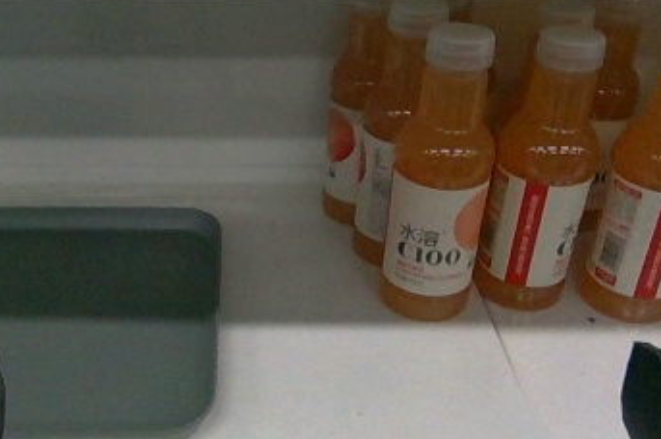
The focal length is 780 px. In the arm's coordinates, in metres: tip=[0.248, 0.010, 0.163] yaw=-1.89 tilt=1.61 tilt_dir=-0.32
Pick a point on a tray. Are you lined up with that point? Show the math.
Tray: at (137, 370)
Spot straight below the gripper: below the picture
Offset right in the picture ≈ -0.073 m
Offset up in the picture ≈ 0.296 m
Picture right, in the arm's axes = (cos(yaw), sin(yaw)) = (cos(-1.89), sin(-1.89)) = (-0.314, -0.949)
Picture up, in the arm's axes = (-sin(yaw), cos(yaw)) = (0.949, -0.314)
Move = offset right × picture right + offset up × picture up = -0.073 × (-0.314, -0.949) + 0.296 × (0.949, -0.314) = (0.304, -0.024) m
Goal = tip + move = (0.248, 0.010) + (0.304, -0.024) = (0.552, -0.014) m
Length of the move = √(0.304² + (-0.024)²) = 0.305 m
Lined up (within 0.02 m)? 0.305 ≥ 0.02, so no
